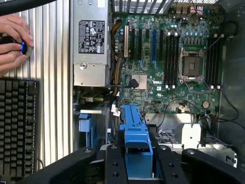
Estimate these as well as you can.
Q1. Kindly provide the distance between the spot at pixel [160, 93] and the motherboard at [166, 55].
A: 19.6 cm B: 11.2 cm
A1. B

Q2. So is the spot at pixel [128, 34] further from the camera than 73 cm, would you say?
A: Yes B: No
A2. B

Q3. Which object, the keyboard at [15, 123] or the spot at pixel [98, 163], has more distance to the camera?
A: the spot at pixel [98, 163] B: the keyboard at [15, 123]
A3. B

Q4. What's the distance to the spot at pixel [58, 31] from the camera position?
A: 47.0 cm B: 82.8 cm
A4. A

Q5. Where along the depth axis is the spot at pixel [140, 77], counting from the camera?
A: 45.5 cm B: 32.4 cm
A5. A

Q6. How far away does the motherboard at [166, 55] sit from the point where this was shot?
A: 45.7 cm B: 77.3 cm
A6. A

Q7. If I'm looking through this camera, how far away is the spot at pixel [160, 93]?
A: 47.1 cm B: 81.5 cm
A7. A

